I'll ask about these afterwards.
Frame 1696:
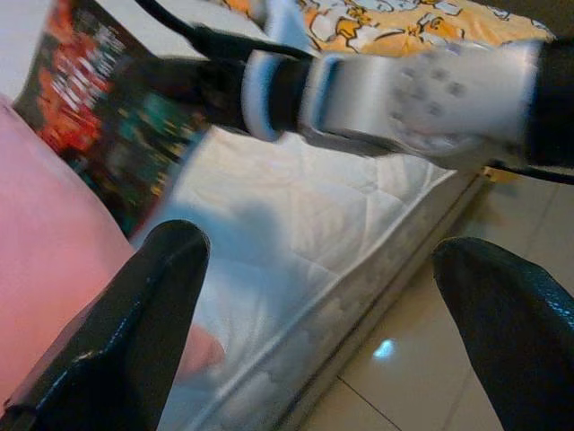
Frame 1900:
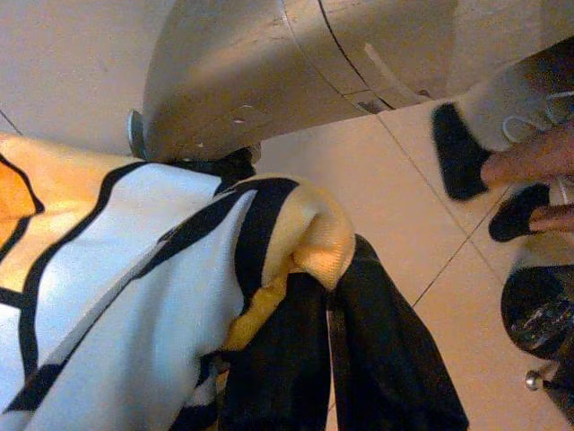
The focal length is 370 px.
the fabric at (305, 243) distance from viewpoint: 0.074 m
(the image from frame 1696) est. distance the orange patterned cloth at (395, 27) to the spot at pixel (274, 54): 0.664 m
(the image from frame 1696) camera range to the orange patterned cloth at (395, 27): 0.759 m
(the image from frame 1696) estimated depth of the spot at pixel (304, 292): 0.375 m
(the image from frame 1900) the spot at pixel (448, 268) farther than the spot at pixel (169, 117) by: 0.514 m
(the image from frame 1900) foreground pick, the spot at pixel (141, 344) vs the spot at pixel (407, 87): the spot at pixel (141, 344)
